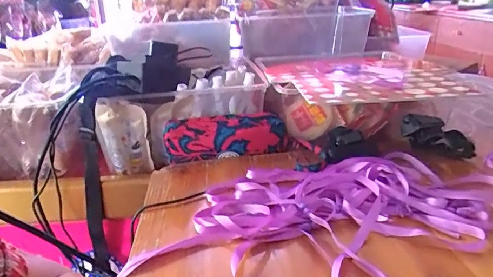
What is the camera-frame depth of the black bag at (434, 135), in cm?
54.7
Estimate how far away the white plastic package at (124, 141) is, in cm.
61.3
